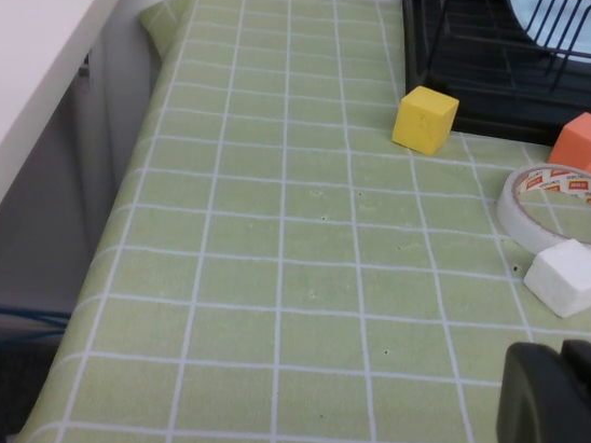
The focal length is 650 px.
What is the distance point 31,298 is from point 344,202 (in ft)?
2.843

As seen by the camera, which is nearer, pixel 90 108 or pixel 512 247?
pixel 512 247

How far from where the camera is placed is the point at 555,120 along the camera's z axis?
0.540 m

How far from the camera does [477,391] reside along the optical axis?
0.348m

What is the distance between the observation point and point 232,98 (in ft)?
1.841

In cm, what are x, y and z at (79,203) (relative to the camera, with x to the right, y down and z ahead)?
(-33.2, -2.8, 100.7)

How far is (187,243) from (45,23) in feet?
0.852

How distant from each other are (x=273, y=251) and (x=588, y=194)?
25.0cm

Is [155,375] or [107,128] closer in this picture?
[155,375]

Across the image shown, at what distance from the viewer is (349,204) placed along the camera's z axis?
46.2cm

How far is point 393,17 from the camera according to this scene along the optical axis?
0.736 metres

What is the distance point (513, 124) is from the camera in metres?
0.542

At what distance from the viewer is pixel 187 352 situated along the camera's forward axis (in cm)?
34.7

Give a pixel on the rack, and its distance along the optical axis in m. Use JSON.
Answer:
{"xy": [477, 66], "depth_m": 0.605}

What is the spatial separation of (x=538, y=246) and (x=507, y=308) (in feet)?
0.202

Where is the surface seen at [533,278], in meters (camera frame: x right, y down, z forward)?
(0.148, 0.036, 0.406)

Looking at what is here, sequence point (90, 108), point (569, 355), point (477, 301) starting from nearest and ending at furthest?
1. point (569, 355)
2. point (477, 301)
3. point (90, 108)

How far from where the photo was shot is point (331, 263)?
41.2 cm
